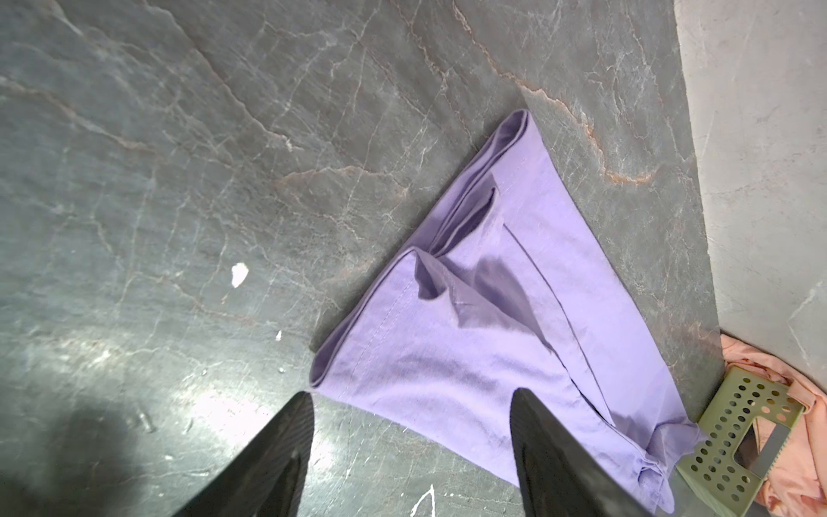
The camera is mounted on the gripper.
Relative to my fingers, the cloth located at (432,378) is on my right.
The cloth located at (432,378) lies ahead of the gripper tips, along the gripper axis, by 6.7 cm.
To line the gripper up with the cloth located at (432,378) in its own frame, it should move 1.4 cm to the right and 6.4 cm down.
